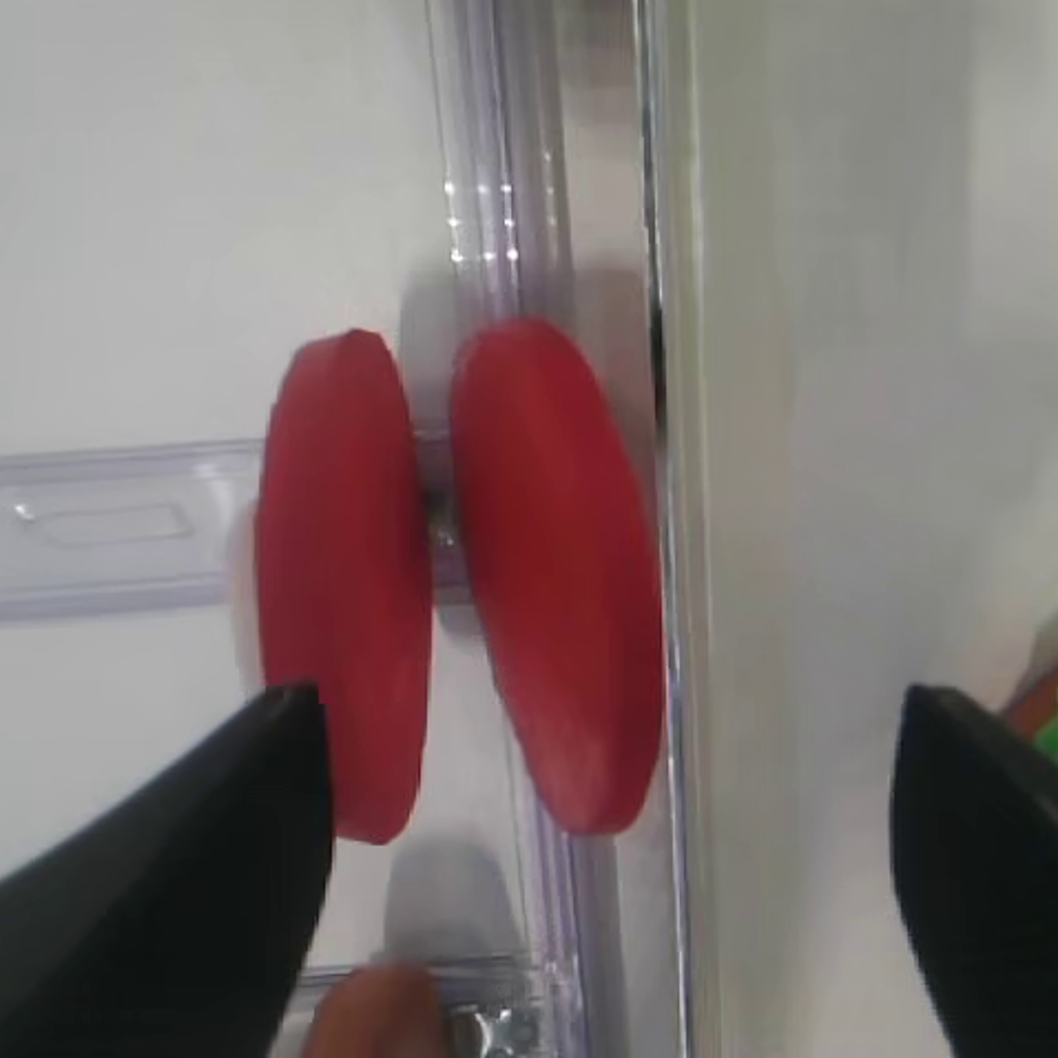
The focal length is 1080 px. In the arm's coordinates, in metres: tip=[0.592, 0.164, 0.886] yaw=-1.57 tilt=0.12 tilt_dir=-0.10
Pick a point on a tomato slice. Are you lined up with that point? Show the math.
Tomato slice: at (554, 527)
Going straight down, the gripper lands at: (609, 650)
Error right in the image ≈ -0.007 m
Error up in the image ≈ 0.014 m
Image right, in the arm's axes = (cos(yaw), sin(yaw)) = (cos(-1.57), sin(-1.57)) = (0.001, -1.000)
Image up, in the arm's axes = (-sin(yaw), cos(yaw)) = (1.000, 0.001)
Move = error right · image right + error up · image up = -0.007 · (0.001, -1.000) + 0.014 · (1.000, 0.001) = (0.014, 0.007) m
New position = tip + move = (0.592, 0.164) + (0.014, 0.007) = (0.606, 0.171) m
Distance to move = √(0.014² + 0.007²) = 0.016 m
Lined up (within 0.02 m)? 0.016 < 0.02, so yes
